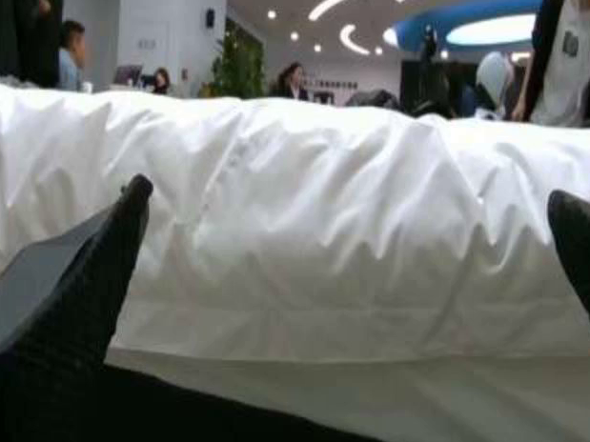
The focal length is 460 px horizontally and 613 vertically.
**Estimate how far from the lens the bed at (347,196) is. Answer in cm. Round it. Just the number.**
40

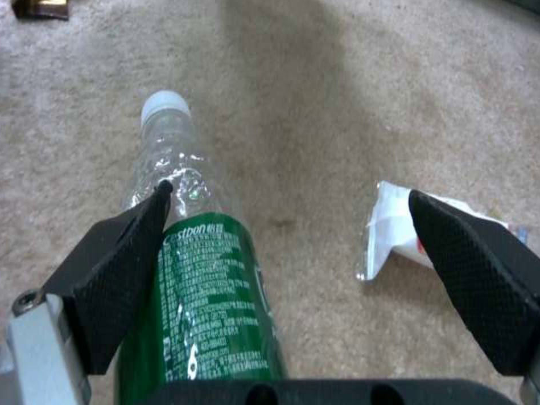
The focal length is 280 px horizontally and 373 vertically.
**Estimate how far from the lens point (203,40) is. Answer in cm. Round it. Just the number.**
28

